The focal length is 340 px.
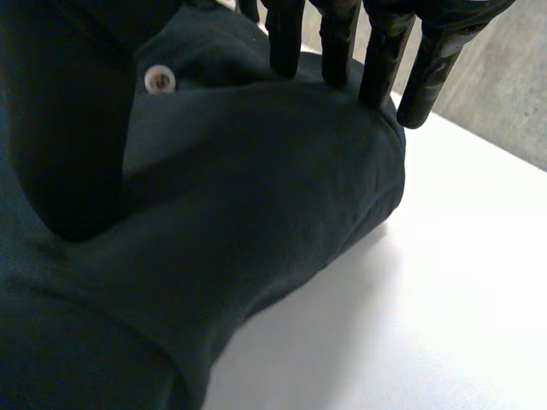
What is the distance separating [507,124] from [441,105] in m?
0.102

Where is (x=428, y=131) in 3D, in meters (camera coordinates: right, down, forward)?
(0.237, -0.107, 0.503)

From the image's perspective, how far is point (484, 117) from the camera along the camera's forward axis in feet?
1.697

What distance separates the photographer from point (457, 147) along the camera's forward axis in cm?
48.0

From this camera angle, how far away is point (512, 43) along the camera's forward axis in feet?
1.547

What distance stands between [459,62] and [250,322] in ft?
1.670

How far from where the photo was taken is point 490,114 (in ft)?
1.676

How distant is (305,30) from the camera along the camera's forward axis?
0.718m

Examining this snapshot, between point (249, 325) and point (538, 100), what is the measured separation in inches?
19.58

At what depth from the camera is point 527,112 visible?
18.80 inches

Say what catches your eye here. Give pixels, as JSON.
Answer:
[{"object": "small pale button", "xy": [160, 79]}, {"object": "rounded cloth", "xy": [256, 213]}]

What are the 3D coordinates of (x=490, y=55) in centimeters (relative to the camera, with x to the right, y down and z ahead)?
(32.5, -21.8, 49.4)

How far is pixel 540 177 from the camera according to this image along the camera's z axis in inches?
17.85

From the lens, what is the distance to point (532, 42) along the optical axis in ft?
1.498
